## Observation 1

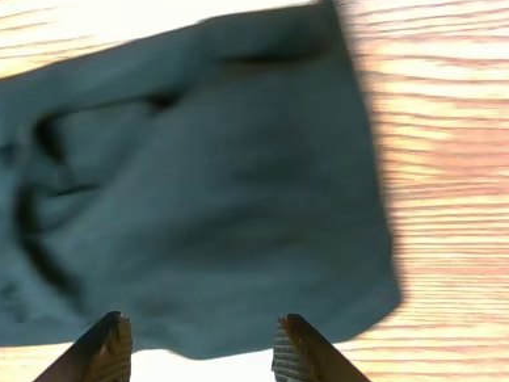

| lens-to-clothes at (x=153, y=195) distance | 23.4 centimetres. |
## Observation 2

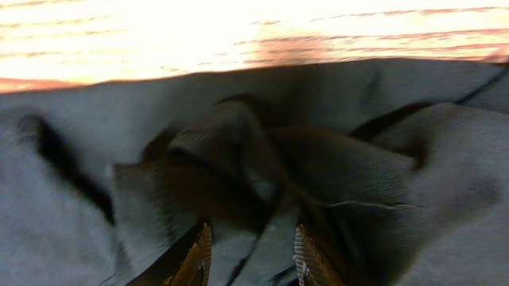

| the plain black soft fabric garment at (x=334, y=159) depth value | 12.3 centimetres. |
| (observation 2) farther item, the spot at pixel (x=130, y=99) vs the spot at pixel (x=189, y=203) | The spot at pixel (x=130, y=99). |
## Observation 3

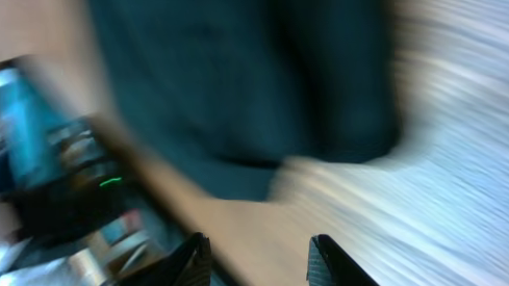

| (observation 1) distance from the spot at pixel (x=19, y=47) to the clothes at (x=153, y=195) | 10.6 centimetres. |
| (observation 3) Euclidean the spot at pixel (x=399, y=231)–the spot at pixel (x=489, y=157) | 6.4 centimetres. |
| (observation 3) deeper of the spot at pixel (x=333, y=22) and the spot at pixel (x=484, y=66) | The spot at pixel (x=333, y=22). |
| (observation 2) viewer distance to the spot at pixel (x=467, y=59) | 11.9 centimetres. |
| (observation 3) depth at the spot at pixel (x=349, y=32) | 15.3 centimetres. |
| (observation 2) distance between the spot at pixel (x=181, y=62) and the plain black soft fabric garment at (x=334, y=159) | 9.0 centimetres. |
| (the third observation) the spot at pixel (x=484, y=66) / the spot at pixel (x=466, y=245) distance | 8.2 centimetres. |
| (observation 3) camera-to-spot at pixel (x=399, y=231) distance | 17.8 centimetres. |
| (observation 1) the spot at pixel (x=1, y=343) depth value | 29.6 centimetres. |
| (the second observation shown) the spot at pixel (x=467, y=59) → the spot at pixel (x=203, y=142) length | 13.0 centimetres. |
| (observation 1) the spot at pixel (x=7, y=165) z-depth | 23.0 centimetres. |
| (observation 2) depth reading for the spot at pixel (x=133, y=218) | 10.5 centimetres. |
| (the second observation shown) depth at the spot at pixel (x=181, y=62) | 13.1 centimetres. |
